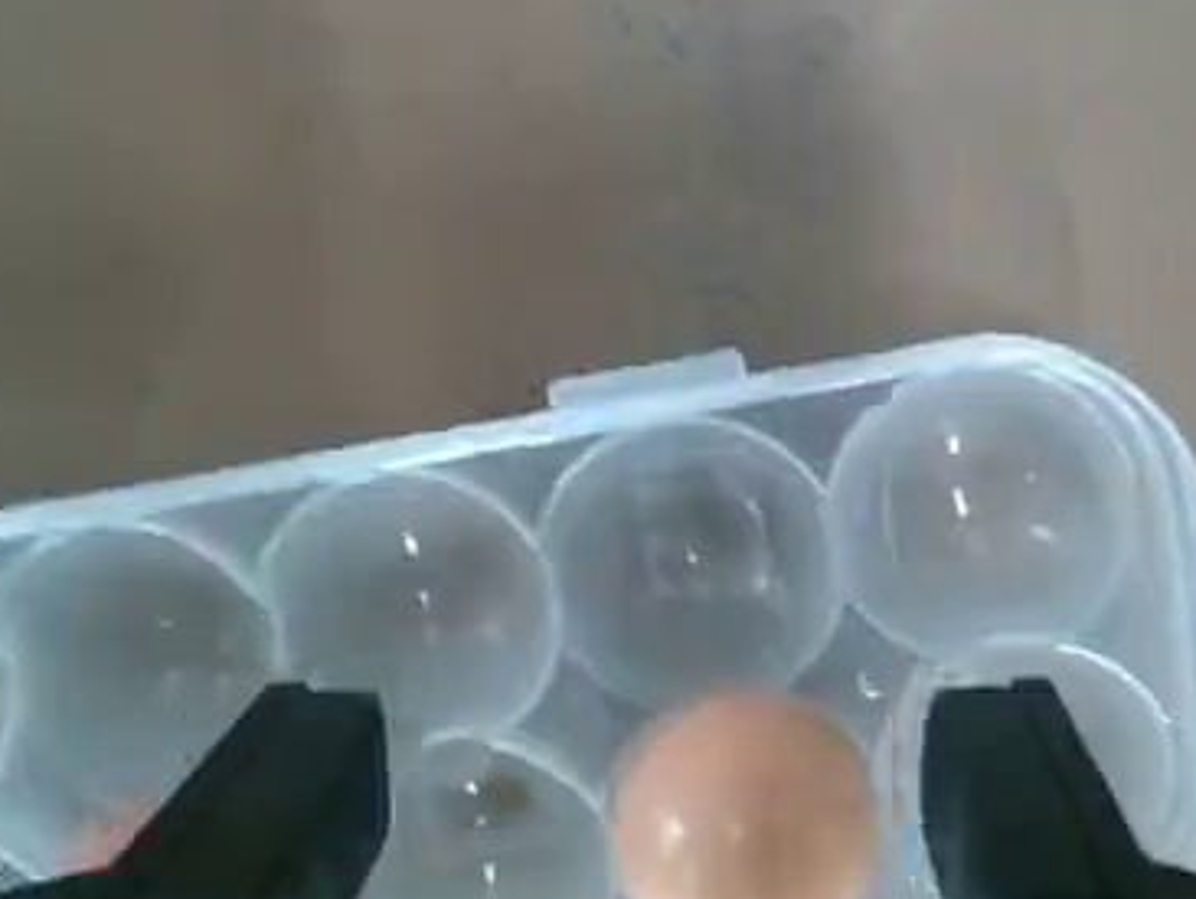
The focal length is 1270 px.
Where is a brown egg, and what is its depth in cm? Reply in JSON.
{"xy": [746, 831], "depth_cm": 19.1}
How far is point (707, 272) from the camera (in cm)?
22.6
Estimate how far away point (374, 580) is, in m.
0.217
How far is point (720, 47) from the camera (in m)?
0.220
